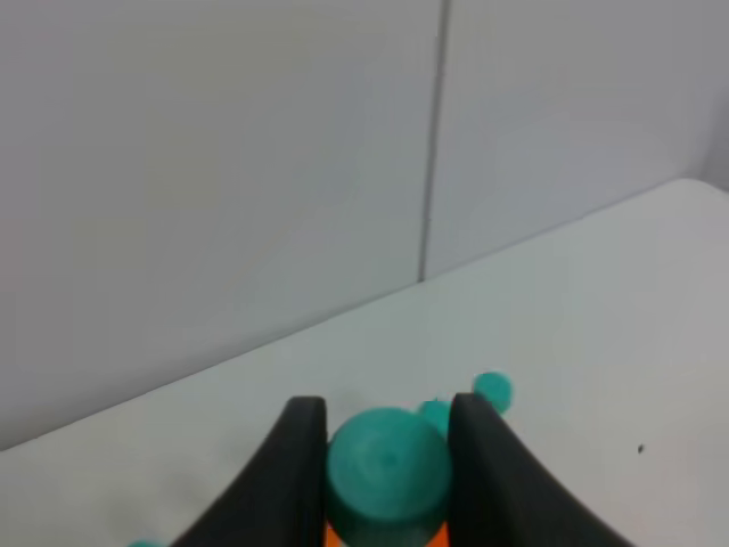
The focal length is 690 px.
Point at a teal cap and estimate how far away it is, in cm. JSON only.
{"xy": [388, 458], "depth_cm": 11.0}
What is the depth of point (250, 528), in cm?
8.1
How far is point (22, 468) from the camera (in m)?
0.47
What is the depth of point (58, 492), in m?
0.46
